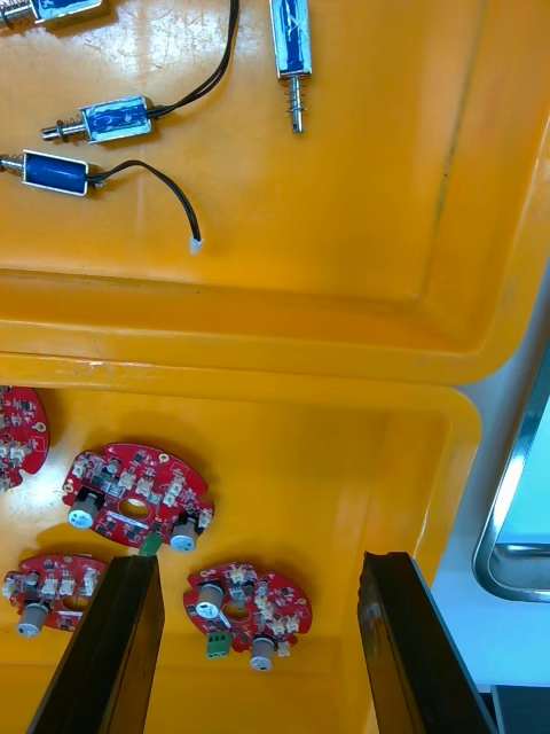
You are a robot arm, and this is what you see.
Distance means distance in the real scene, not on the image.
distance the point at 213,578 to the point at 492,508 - 191 millimetres
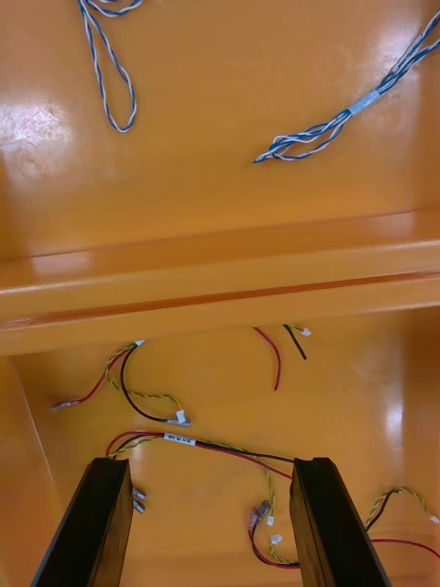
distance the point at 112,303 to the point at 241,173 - 107 millimetres
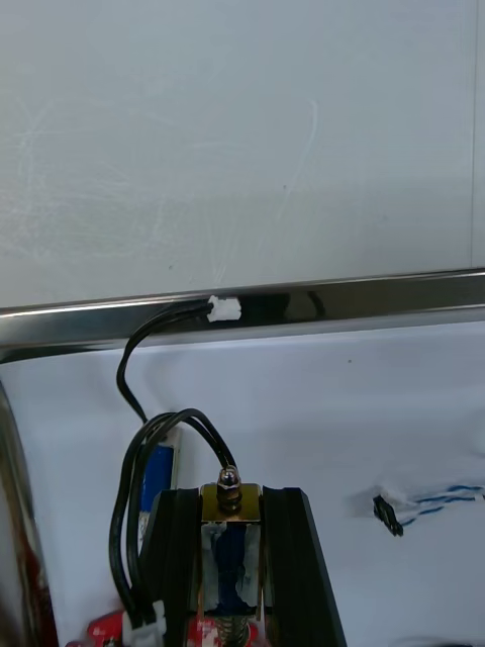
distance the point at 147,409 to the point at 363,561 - 111 millimetres
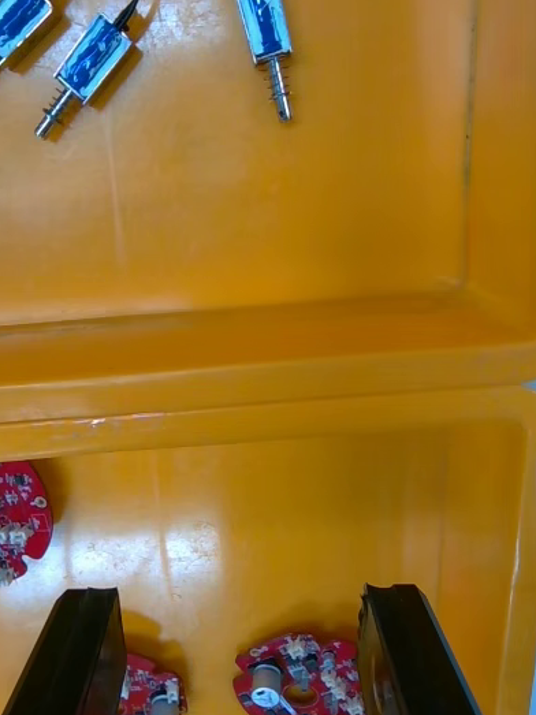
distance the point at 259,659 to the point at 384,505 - 112 millimetres
